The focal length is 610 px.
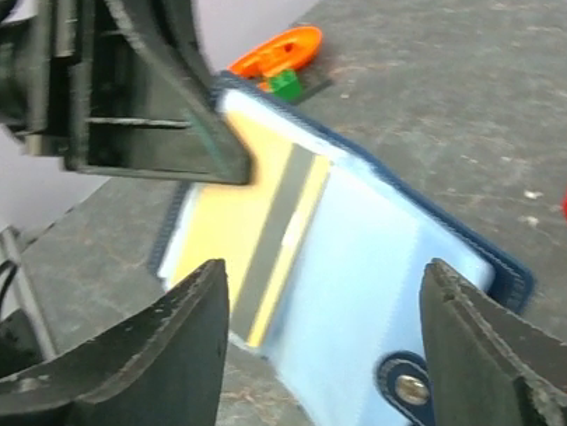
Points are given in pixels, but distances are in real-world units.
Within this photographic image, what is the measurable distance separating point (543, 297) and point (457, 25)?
1.178 ft

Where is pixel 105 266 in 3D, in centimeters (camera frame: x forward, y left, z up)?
(63.9, 18.1, -5.5)

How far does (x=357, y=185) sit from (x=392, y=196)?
0.02 meters

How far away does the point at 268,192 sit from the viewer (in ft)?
0.78

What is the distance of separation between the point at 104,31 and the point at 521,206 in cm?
29.7

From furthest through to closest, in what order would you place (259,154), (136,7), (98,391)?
(136,7)
(259,154)
(98,391)

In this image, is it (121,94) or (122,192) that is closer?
(121,94)

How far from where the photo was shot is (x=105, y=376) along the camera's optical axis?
80mm

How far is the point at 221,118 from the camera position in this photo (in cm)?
24.9

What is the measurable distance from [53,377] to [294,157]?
15.7 centimetres

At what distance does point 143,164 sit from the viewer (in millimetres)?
271

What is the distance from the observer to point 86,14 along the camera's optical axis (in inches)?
10.51

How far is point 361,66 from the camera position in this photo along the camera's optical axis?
2.165 ft

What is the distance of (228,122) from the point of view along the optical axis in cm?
24.9

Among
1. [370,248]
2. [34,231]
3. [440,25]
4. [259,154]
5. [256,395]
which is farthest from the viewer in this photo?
[34,231]

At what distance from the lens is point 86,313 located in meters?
0.60

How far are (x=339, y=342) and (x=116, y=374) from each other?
138 mm

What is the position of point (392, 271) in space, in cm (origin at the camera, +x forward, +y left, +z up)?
(19.0, -3.5, -1.8)

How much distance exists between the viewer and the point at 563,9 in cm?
54.6

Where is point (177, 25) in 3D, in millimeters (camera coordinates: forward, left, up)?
(280, 48, 86)

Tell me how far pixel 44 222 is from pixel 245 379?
503 millimetres

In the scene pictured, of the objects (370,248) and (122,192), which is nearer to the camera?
(370,248)
